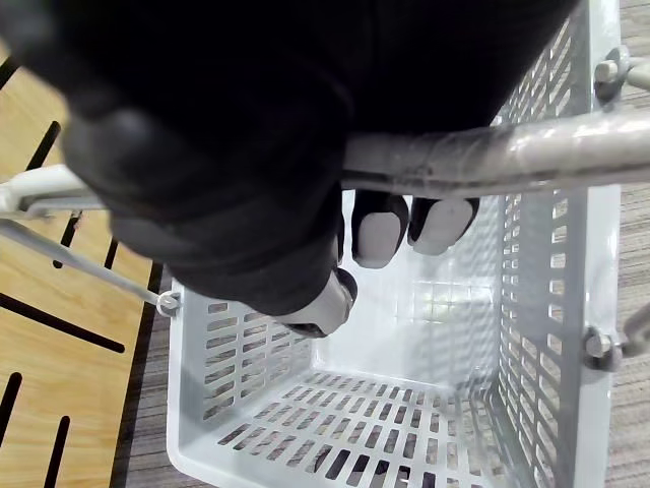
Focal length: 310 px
- How far off is the spot at pixel x=276, y=273 from whoever took this picture (meters)? Roughly is fine.
- That's 0.07 metres.
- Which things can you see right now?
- I can see a light grey plastic basket, a metal bar, black gripper fingers with pale tips, a slotted wooden panel and a grey floor.
- please estimate depth for the spot at pixel x=441, y=143
Answer in meters. Roughly is fine.
- Somewhere near 0.06 metres.
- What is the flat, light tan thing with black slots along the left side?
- It looks like a wooden panel or board with dark slots cut into it.
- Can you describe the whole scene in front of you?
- My black gripper with pale fingertips is reaching over a light grey plastic basket with slotted sides, and a shiny bar crosses above it. The basket is held by metal fittings and bars at its sides. To the left is a light wooden panel with black slots, and a grey, streaky floor shows around the basket.
